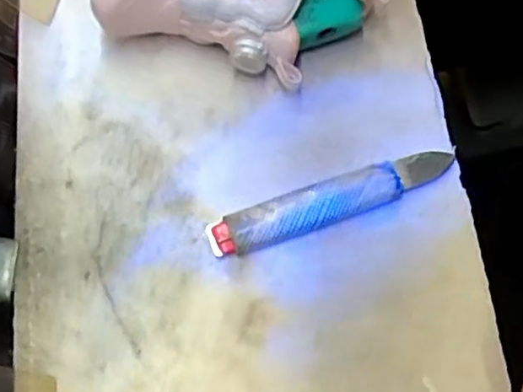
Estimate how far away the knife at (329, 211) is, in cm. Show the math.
Opposite edges: (209, 245), (454, 158)
Actual size parallel to the image plane ~ 16.7 cm
Size in the image = sqrt((454 - 209)**2 + (245 - 158)**2) = 260 px
Focal length ~ 630 px
Distance = focal length * actual size / size in the image = 630 * 16.7 / 260 = 40.5 cm
